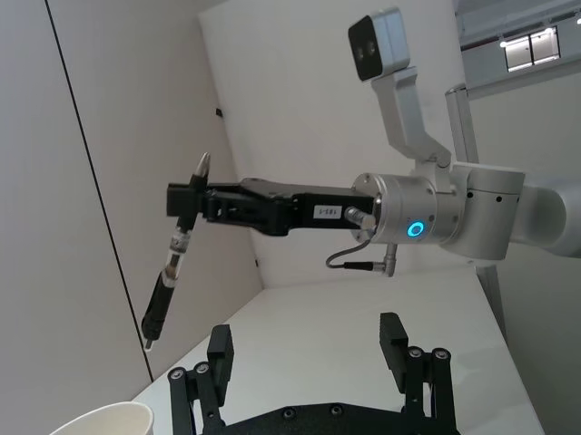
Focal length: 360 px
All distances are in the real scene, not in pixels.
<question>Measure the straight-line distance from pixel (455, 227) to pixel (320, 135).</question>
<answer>That's roughly 546 mm.</answer>
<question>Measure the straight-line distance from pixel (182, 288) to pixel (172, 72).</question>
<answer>That's roughly 431 mm.</answer>
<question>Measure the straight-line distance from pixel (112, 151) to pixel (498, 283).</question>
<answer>That's roughly 773 mm.</answer>
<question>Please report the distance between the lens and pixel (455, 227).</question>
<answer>The depth is 299 mm.</answer>
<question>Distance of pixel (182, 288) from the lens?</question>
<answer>About 650 mm.</answer>
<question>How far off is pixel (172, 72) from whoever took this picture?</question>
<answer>Roughly 719 mm.</answer>
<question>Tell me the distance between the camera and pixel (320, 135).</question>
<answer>807 mm, roughly.</answer>
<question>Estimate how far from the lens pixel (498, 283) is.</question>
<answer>About 740 mm.</answer>
